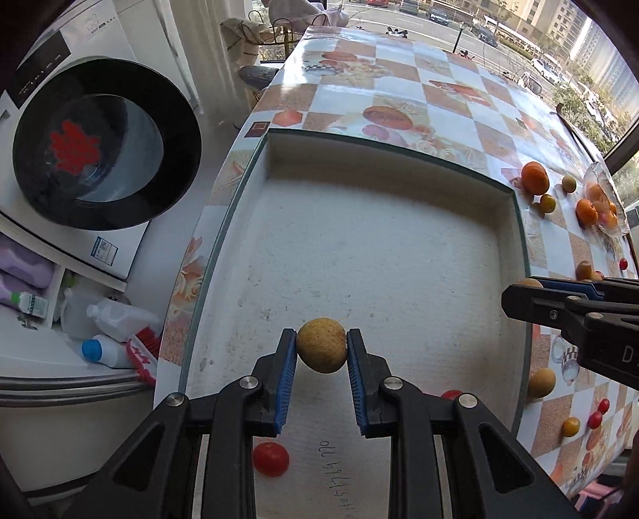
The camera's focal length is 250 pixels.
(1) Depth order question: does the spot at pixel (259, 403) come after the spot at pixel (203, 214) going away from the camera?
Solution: No.
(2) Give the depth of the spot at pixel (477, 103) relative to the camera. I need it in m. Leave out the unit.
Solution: 0.242
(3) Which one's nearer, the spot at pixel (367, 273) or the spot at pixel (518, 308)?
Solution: spot at pixel (518, 308)
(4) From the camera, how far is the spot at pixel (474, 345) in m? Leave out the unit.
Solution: 0.147
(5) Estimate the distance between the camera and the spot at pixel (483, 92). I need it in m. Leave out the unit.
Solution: 0.257
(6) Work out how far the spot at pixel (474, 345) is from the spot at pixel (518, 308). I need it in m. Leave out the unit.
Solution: 0.055
